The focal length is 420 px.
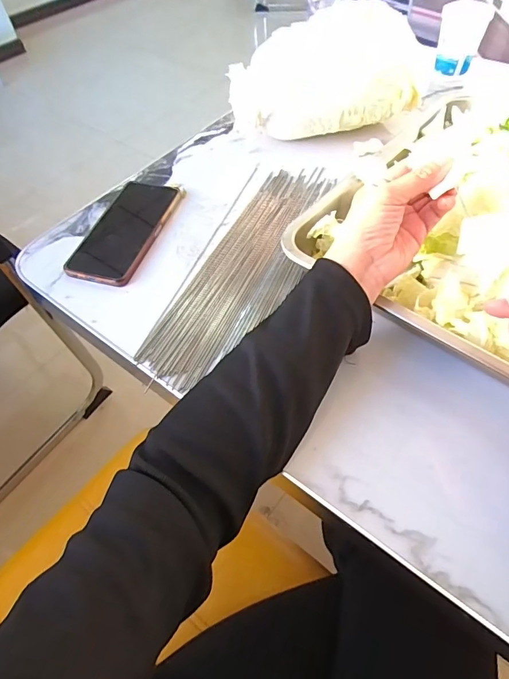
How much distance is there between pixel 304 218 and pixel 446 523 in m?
0.299

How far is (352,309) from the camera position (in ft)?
1.076

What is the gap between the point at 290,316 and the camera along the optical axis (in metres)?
0.325

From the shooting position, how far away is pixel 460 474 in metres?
0.324

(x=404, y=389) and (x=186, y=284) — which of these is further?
(x=186, y=284)

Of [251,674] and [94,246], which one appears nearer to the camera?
[251,674]

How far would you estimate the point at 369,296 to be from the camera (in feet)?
1.105

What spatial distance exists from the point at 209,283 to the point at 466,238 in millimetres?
250

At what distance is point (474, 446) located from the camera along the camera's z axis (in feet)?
1.101

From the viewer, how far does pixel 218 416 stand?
0.299 metres

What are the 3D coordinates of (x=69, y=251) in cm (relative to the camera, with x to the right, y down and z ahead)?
(-21.4, -10.2, 48.8)

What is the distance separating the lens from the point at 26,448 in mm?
1479

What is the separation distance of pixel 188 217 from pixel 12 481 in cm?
93.5

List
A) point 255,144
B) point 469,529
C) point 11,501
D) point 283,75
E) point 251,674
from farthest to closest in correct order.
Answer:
point 11,501 → point 255,144 → point 283,75 → point 251,674 → point 469,529

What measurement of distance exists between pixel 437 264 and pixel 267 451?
0.778 ft

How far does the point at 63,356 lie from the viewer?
1414mm

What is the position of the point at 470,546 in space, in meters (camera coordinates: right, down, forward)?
(0.151, 0.145, 0.295)

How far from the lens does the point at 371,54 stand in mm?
522

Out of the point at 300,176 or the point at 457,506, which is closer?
the point at 457,506

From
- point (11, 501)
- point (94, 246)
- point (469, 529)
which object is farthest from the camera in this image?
point (11, 501)

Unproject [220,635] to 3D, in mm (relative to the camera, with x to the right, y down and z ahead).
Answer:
(-38, 330, 470)

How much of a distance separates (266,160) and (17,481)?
1013 millimetres

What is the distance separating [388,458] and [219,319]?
0.667 feet
